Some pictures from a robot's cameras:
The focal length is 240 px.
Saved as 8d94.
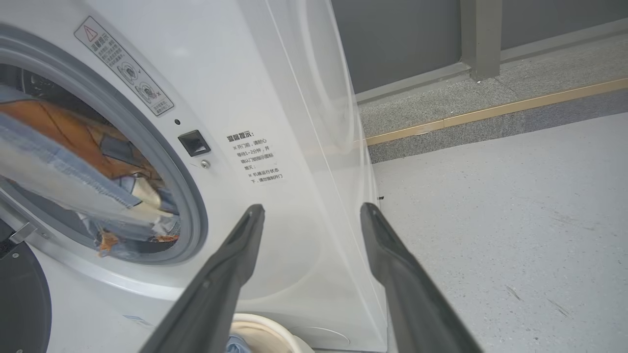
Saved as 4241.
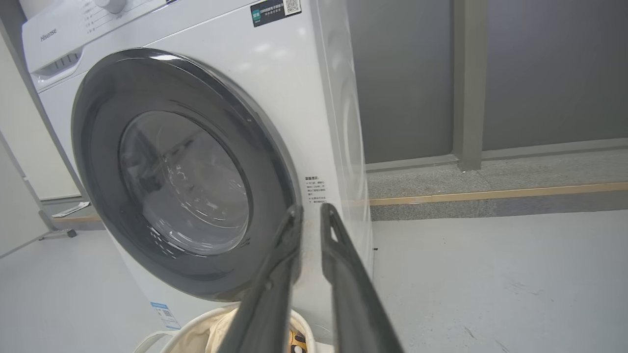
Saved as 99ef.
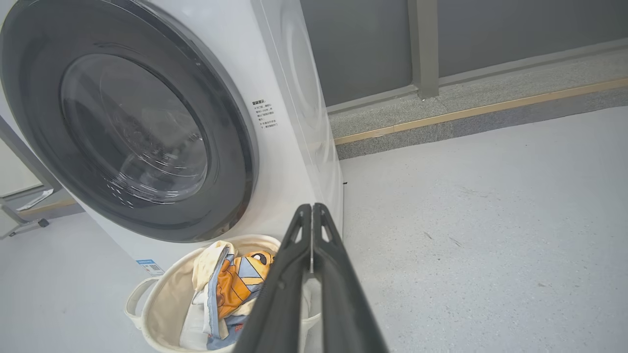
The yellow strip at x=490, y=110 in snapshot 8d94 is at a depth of 31.8 in.
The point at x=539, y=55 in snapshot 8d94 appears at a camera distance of 38.4 in.
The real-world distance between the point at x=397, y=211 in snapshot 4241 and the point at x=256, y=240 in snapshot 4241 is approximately 33.6 in.
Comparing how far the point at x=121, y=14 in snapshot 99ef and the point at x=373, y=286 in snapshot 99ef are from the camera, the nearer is the point at x=121, y=14 in snapshot 99ef.
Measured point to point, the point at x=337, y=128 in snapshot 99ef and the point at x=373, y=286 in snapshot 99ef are 35.1 in apart.
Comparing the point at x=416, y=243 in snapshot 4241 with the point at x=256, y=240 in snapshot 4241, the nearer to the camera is the point at x=256, y=240 in snapshot 4241.
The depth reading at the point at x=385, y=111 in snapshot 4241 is 54.1 in.
